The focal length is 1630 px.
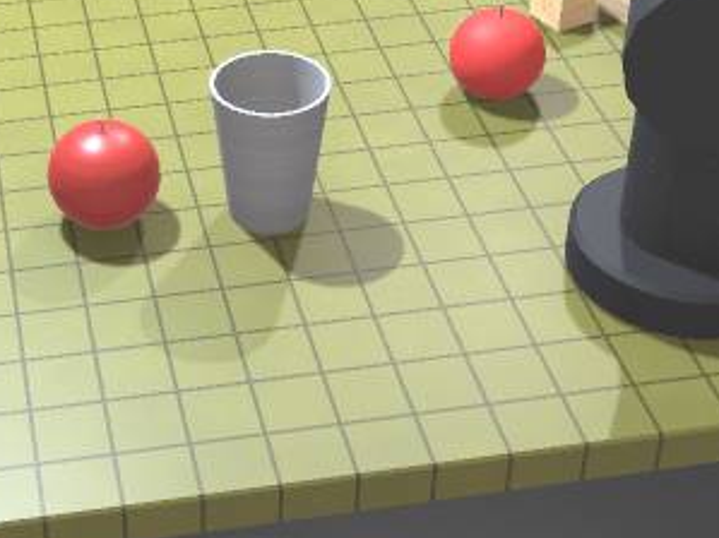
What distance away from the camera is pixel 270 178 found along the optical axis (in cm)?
104.6

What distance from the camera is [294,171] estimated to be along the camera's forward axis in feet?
3.44

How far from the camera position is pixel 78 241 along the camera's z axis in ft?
3.50

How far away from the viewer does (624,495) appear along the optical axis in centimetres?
202.3

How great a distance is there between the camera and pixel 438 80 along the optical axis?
1.24 metres

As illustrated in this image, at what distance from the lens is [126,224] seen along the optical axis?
1.06 metres

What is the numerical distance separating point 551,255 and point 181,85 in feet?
1.04

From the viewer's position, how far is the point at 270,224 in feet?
3.53

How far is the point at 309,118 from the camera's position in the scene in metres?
1.02

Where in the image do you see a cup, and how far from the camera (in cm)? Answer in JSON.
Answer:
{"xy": [270, 142], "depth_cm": 102.4}

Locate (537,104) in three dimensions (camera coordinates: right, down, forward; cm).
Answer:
(12.8, -12.0, 121.4)

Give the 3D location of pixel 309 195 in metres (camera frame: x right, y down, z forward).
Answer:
(-0.033, -0.048, 1.079)
